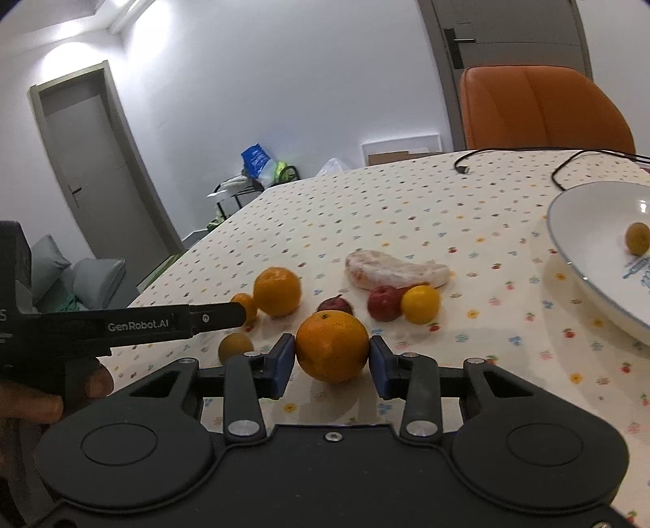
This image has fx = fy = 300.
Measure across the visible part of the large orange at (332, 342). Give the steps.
True size ≈ 3.4 cm
Edges: (332, 310), (332, 382)
Apparent size = 382 − 310 = 72 px
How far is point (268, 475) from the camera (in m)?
0.044
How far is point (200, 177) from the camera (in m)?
2.271
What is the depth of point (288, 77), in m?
1.565
